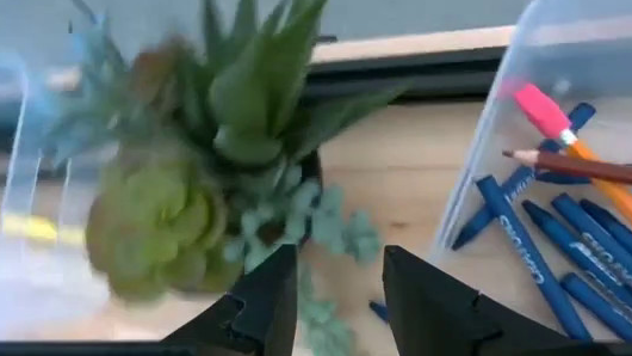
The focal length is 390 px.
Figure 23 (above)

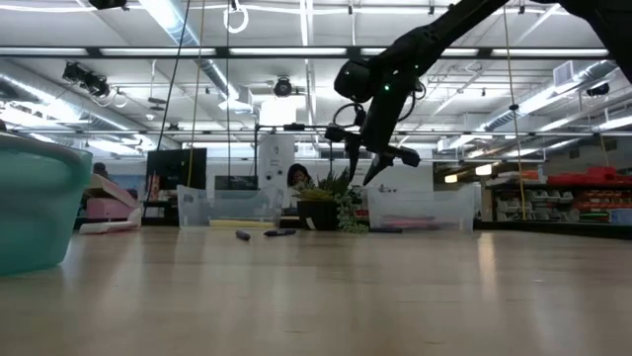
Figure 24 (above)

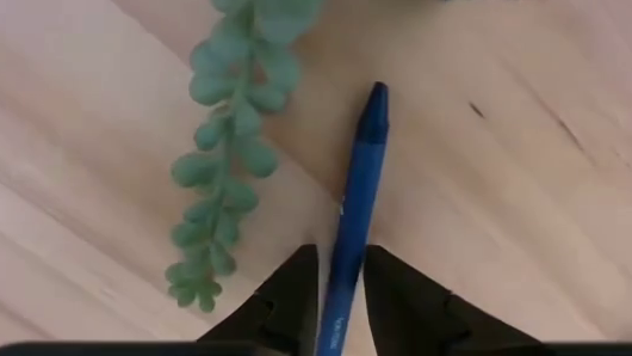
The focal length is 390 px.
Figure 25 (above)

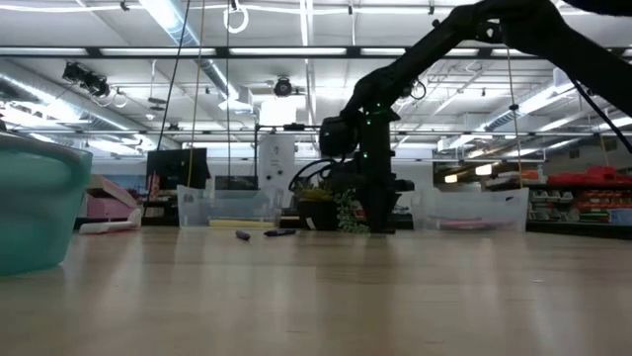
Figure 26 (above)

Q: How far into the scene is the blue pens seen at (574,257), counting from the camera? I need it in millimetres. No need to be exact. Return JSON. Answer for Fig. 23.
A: {"estimate_mm": 169}
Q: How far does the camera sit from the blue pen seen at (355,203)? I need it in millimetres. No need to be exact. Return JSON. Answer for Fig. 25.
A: {"estimate_mm": 97}
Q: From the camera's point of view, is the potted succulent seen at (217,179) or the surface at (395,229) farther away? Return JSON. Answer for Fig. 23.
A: {"estimate": "surface at (395,229)"}
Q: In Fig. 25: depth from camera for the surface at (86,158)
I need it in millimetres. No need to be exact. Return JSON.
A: {"estimate_mm": 96}
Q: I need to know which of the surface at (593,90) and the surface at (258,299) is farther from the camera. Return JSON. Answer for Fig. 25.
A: {"estimate": "surface at (593,90)"}
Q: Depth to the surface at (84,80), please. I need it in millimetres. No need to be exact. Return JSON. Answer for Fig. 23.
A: {"estimate_mm": 161}
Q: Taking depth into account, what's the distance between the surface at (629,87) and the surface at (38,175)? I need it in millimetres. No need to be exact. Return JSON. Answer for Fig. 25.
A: {"estimate_mm": 149}
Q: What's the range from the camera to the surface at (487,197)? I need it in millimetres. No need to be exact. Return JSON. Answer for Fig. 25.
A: {"estimate_mm": 104}
